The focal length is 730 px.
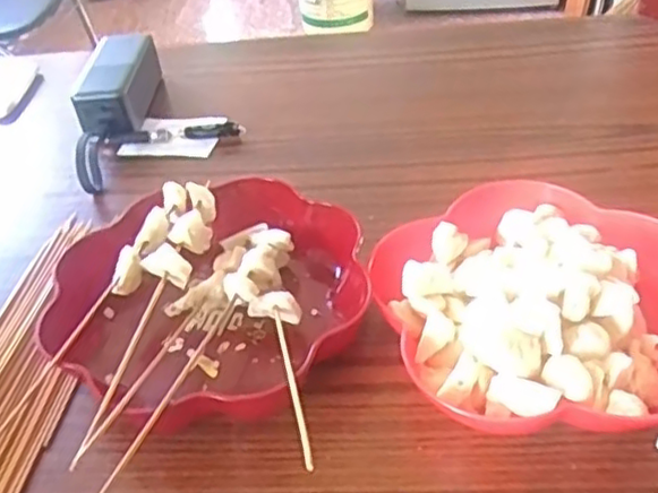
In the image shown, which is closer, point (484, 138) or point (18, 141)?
point (484, 138)

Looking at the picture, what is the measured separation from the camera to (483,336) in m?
0.421

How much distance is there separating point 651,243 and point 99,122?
478 millimetres

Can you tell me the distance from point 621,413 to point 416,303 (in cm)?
13.2

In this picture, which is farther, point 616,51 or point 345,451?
point 616,51

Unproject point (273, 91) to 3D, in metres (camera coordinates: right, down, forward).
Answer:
(-0.058, -0.163, 0.763)

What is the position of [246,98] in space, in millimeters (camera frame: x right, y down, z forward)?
(-85, -152, 754)

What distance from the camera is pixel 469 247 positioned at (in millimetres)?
502

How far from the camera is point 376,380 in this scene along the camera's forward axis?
45.8cm

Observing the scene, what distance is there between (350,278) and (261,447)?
0.122 m

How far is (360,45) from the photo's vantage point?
81.7 cm

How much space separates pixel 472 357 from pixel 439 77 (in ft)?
1.336

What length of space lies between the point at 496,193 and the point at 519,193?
16mm

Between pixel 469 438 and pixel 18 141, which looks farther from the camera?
pixel 18 141

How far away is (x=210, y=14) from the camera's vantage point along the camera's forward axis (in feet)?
8.665

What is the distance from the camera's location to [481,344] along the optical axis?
16.51 inches

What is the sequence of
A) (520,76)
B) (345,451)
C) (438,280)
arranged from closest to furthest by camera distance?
(345,451) → (438,280) → (520,76)

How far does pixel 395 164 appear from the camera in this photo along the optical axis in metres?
0.637

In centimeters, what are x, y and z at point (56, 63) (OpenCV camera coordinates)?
(-30.1, -20.2, 80.8)

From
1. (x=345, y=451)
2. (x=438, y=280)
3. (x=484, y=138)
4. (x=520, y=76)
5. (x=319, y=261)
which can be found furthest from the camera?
(x=520, y=76)

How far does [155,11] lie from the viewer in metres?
2.683

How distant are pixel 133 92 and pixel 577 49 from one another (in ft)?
1.462

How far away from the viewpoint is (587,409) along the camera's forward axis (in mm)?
386
